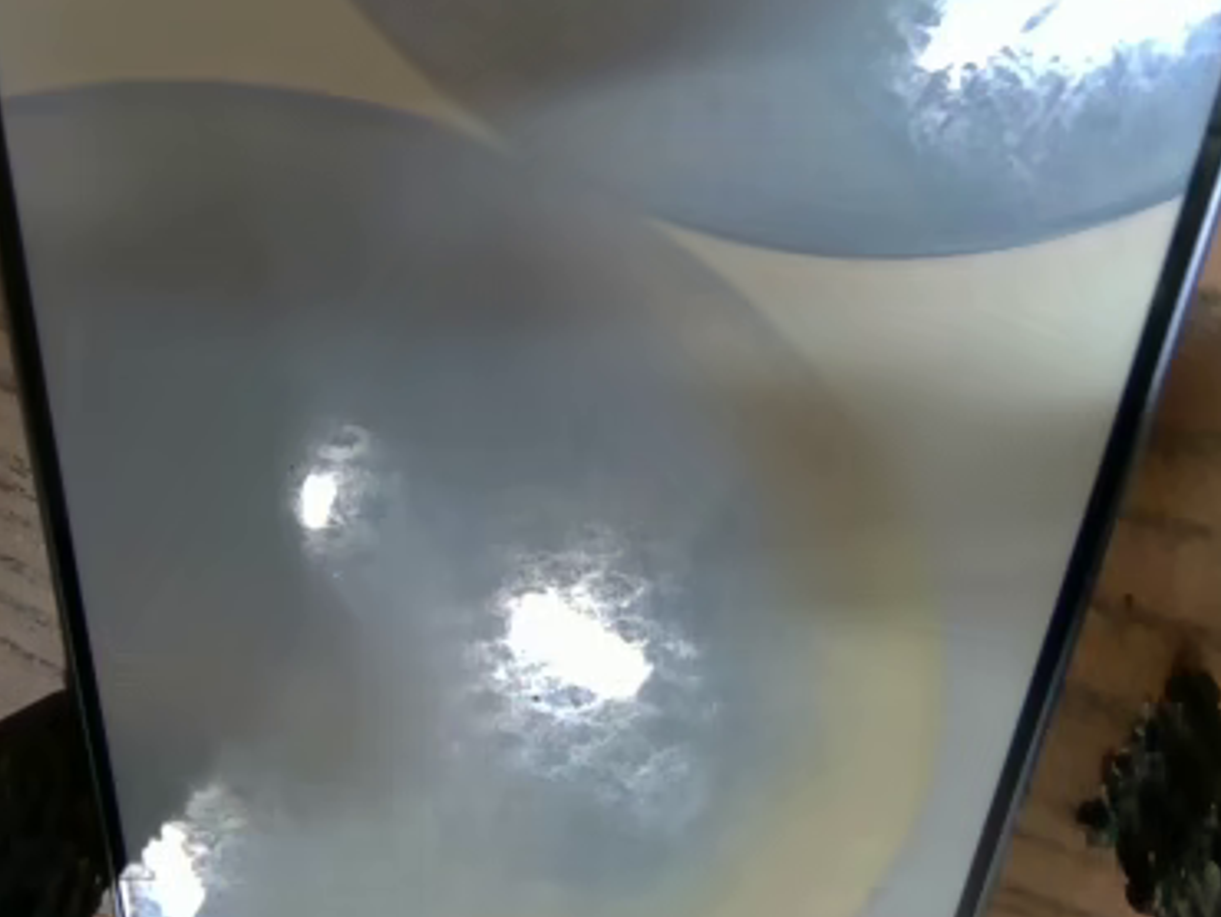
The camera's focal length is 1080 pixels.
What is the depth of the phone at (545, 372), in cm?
7.7
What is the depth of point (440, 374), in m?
0.07
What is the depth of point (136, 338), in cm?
7.4
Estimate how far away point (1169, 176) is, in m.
0.07
